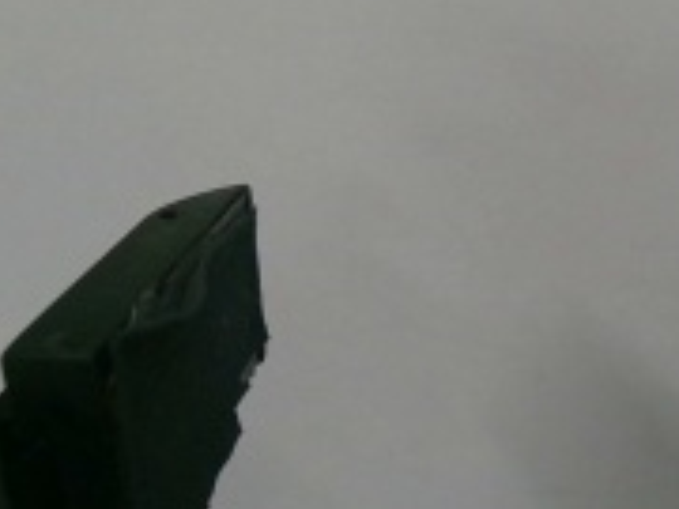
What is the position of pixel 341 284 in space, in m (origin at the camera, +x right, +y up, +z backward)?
(0.001, -0.006, -0.163)

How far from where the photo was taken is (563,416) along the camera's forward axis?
0.141 meters

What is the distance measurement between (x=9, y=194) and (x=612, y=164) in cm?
12.9

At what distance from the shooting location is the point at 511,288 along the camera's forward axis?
154 mm

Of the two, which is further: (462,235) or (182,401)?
(462,235)

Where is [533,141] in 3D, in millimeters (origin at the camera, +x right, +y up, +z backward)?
(41, 24, -168)

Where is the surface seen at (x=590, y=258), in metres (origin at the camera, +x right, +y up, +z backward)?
(0.048, -0.001, -0.153)

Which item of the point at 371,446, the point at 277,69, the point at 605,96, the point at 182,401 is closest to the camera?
the point at 182,401

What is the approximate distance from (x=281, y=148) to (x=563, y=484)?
0.091 metres

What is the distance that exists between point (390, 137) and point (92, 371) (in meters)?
0.117

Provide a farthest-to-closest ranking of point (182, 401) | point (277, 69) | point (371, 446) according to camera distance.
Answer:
point (277, 69)
point (371, 446)
point (182, 401)

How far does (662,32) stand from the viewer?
17.4cm

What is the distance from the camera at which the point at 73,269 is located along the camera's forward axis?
0.178 meters

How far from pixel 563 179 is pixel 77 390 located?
0.117 meters

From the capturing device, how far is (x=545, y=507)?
0.135 metres

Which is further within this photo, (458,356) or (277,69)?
(277,69)

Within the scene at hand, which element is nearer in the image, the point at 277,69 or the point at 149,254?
the point at 149,254

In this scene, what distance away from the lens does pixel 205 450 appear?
0.274 ft

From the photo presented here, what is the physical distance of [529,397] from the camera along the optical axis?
0.472 feet

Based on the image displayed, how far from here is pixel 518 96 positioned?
0.572 ft

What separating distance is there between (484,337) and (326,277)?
34mm

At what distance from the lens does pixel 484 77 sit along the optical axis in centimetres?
17.9
